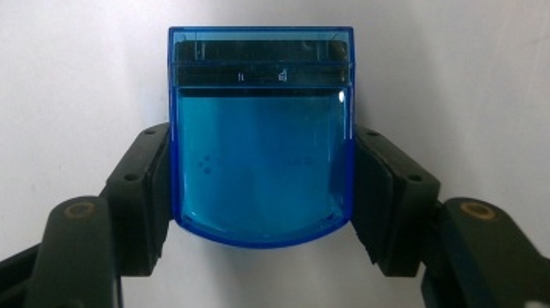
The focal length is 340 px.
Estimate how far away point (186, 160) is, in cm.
8.8
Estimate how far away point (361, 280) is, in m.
0.129
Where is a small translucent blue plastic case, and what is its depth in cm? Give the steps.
Position in the image: (261, 79)
Edges: (261, 28), (261, 246)
Apparent span = 246 - 28 = 218 px
Physical span ≈ 5.6 cm
Depth = focal length × physical span / apparent span = 340 × 5.6 / 218 = 8.7 cm
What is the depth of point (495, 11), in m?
0.135
